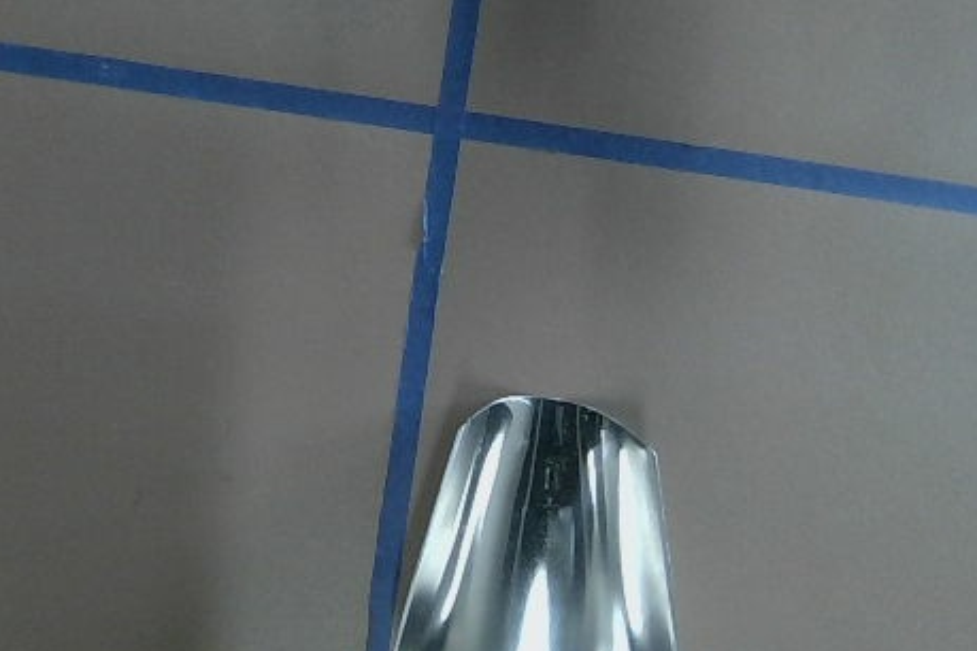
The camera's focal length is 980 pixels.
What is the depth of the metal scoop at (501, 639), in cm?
34.5
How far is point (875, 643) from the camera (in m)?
0.372
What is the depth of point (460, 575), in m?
0.348
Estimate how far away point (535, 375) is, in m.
0.361
